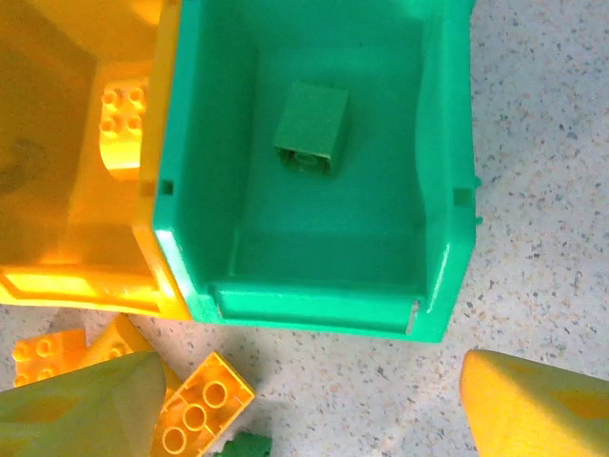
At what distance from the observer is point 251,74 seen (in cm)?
22.5

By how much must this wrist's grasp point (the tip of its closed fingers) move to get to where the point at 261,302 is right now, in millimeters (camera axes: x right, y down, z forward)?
(-22, -2, 81)

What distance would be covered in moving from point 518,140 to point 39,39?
0.282m

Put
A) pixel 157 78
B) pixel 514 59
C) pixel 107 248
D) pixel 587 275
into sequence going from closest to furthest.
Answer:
pixel 157 78 → pixel 587 275 → pixel 514 59 → pixel 107 248

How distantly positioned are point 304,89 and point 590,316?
186 millimetres

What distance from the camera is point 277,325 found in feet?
0.590

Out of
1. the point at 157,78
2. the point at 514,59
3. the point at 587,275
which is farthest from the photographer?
the point at 514,59

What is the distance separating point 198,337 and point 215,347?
0.040 feet

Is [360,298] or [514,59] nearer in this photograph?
[360,298]

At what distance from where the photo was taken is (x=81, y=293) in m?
0.196

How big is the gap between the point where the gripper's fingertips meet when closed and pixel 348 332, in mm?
85

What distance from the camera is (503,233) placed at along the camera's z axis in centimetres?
19.9

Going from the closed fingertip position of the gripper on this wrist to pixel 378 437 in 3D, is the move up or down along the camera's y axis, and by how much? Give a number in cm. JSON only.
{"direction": "down", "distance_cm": 7.3}

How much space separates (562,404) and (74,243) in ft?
0.857

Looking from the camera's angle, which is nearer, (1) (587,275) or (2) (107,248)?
(1) (587,275)

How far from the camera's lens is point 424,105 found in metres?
0.173

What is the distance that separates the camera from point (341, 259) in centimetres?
20.9

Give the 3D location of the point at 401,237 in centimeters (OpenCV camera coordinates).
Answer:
(5.2, 0.3, 20.5)

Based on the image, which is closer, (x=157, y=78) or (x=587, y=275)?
(x=157, y=78)

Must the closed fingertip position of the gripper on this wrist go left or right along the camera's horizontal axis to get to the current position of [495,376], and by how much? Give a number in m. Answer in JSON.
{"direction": "right", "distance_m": 0.038}

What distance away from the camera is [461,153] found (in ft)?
0.437

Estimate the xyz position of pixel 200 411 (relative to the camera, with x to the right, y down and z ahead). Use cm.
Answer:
(-5.5, 9.4, 19.3)

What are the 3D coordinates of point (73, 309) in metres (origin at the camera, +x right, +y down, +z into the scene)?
(-0.150, 0.050, 0.238)

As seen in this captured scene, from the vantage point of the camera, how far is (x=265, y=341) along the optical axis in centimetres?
21.3

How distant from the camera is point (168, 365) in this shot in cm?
22.1

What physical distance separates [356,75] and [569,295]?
168mm
